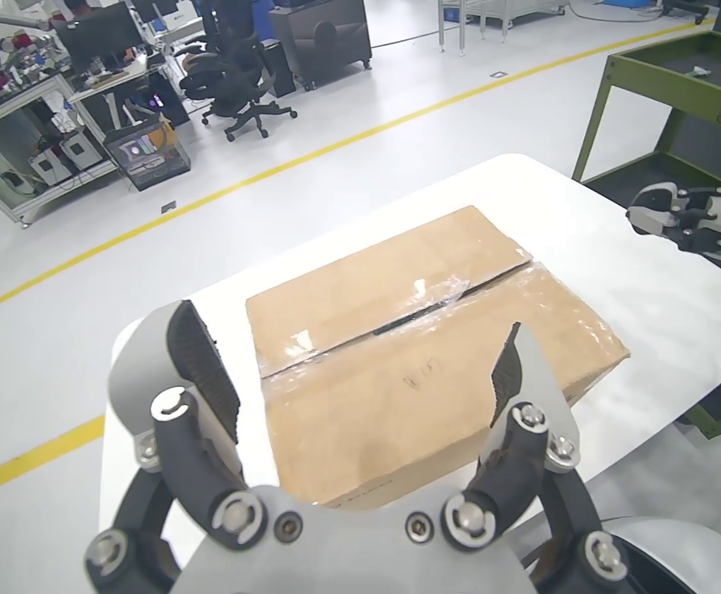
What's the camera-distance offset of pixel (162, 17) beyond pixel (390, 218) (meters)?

About 3.06 meters further away.

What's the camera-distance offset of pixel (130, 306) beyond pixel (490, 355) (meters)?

About 1.35 meters further away.

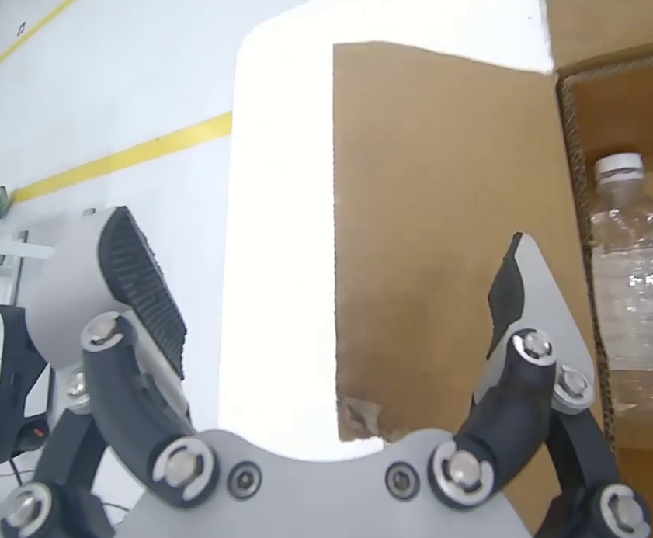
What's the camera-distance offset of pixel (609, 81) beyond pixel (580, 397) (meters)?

About 0.10 meters further away.

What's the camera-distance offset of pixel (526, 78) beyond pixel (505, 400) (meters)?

About 0.10 meters further away.

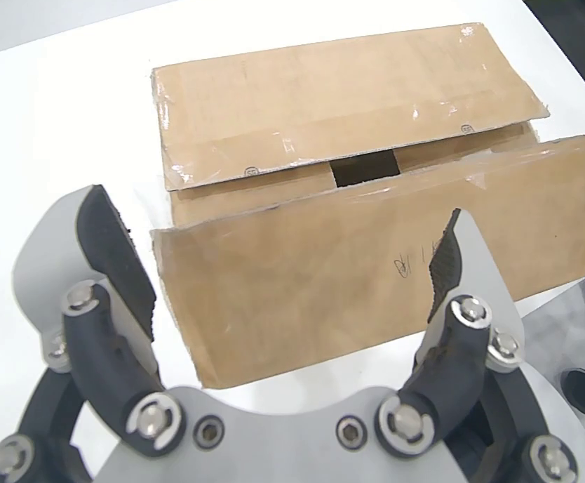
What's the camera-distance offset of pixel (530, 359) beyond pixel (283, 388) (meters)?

About 0.68 meters further away.

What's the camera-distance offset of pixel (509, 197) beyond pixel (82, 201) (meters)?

About 0.11 meters further away.

